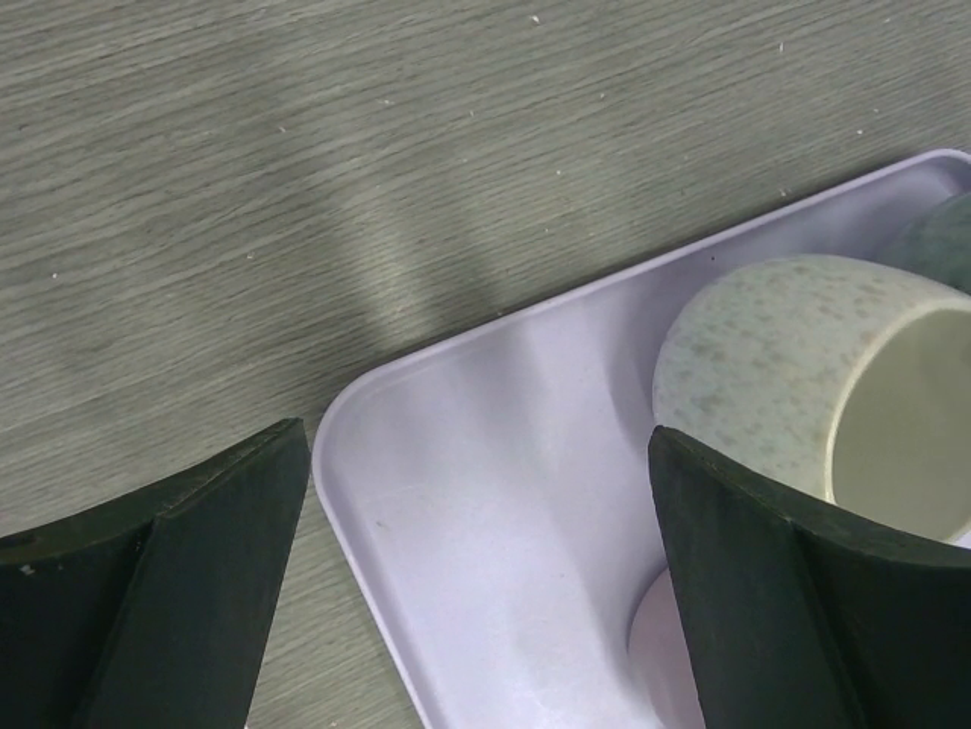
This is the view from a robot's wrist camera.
What is the Euclidean distance from the gripper fingertips to the cream-white cup located at <817, 368> (millimetres)? A rough figure will do.
Answer: 90 mm.
